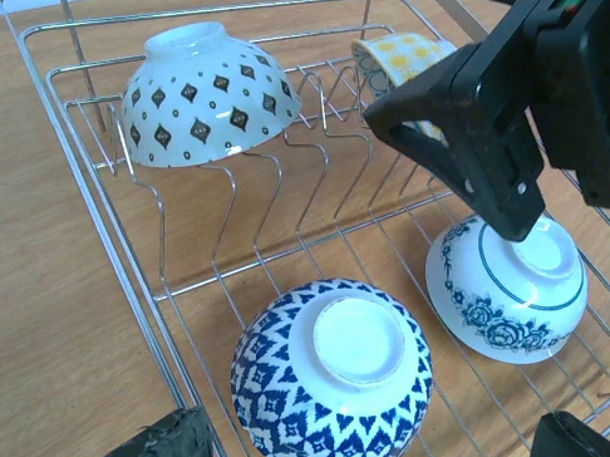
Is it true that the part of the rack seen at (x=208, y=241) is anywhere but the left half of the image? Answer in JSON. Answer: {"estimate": "no"}
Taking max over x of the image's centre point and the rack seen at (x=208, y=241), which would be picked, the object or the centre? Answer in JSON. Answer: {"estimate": "the centre"}
